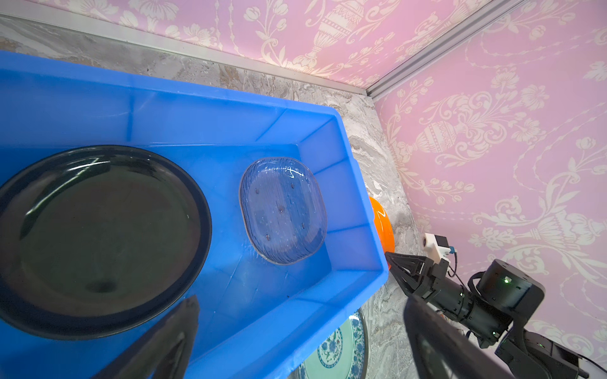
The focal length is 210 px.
Query: If you swept your gaze across the photo from one side edge to the other, which edge, left or right, should you start from to reach the black plate seen at (106, 215) as early as possible?
Result: left
Query: Sharing only one half of the picture, right or left, which half would mostly leave out the black plate seen at (106, 215)?
Result: right
